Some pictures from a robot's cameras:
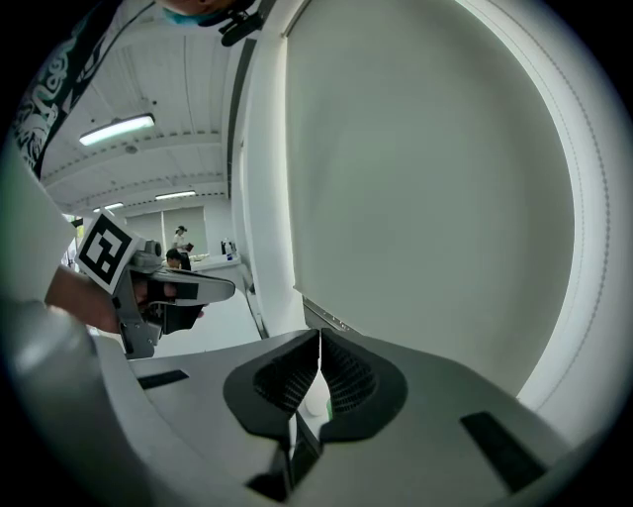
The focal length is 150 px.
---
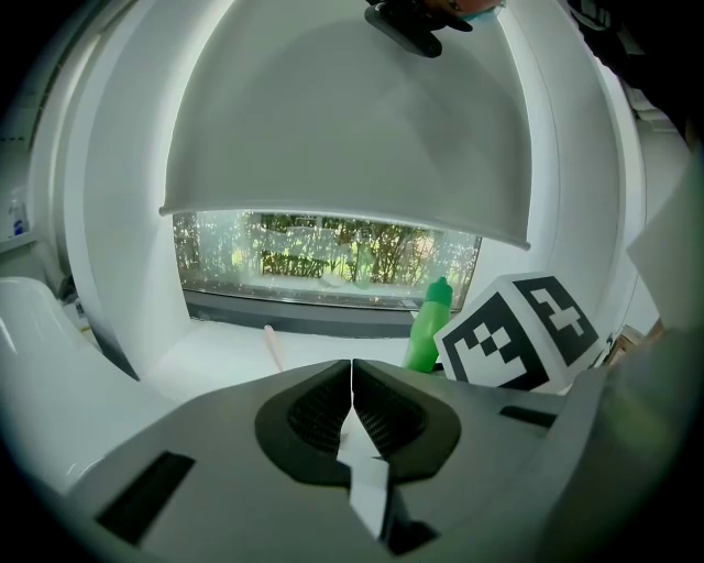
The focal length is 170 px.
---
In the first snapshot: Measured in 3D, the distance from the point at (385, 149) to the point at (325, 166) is 19.8 centimeters.
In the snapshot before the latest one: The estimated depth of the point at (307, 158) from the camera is 47.3 centimeters.
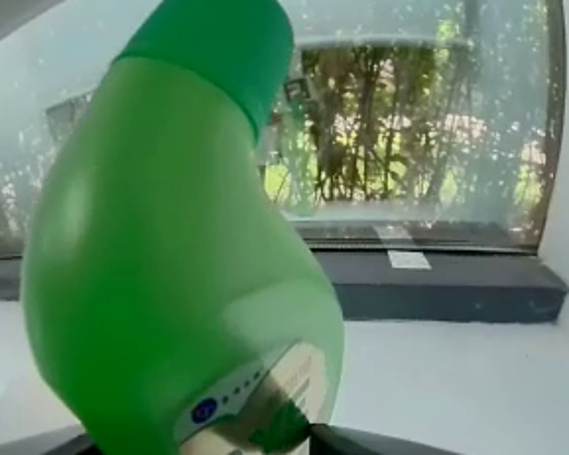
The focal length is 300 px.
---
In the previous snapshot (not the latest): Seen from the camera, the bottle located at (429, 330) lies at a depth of 16.5 centimeters.
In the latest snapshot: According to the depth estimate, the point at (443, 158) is 39.5 centimeters from the camera.
